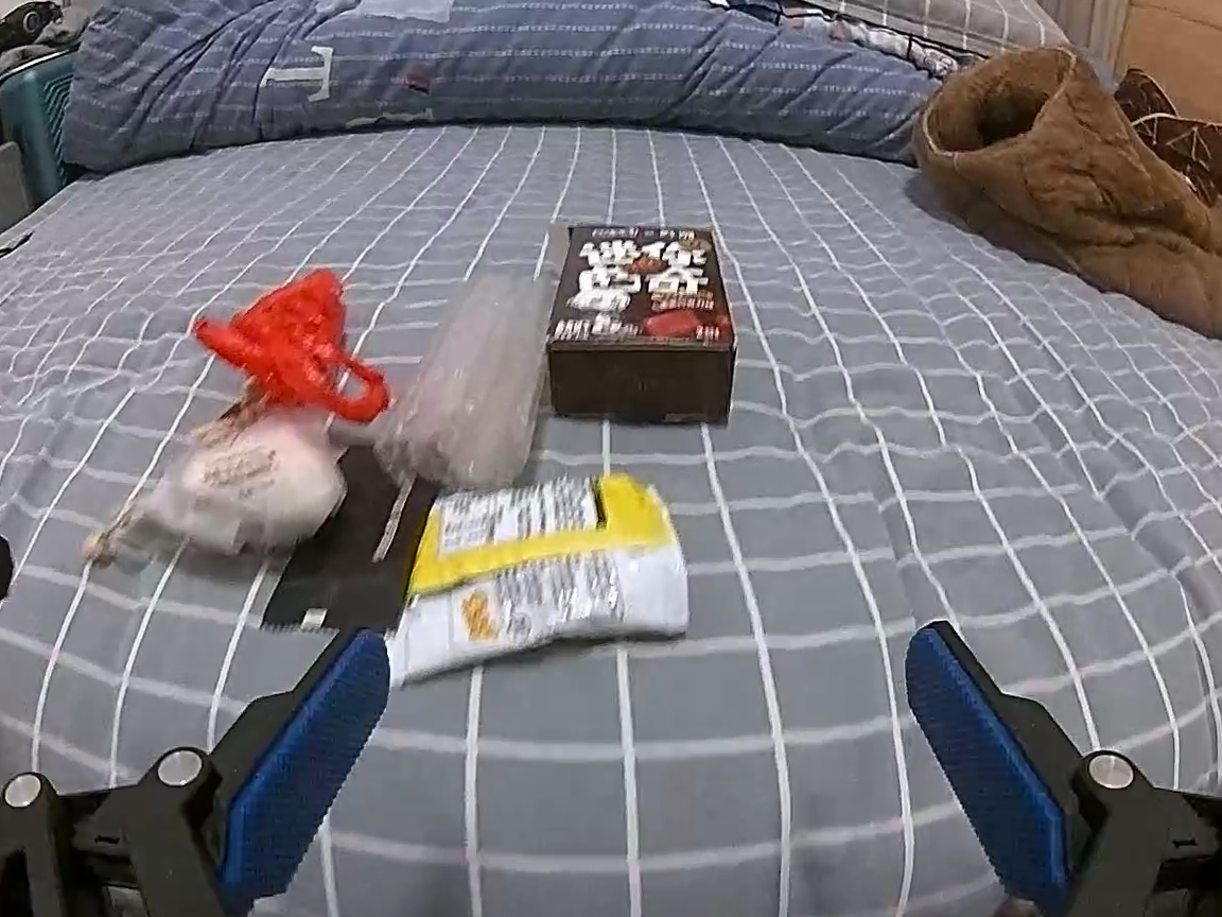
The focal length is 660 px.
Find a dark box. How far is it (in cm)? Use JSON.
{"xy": [644, 319], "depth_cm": 31.5}
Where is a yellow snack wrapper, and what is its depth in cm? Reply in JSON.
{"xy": [548, 574], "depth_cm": 21.9}
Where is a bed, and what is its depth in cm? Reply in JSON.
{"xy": [957, 505], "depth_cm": 29.9}
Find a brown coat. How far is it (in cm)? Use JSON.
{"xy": [1095, 208], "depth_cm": 54.2}
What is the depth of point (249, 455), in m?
0.23
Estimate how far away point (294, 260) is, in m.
0.47
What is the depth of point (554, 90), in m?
0.81
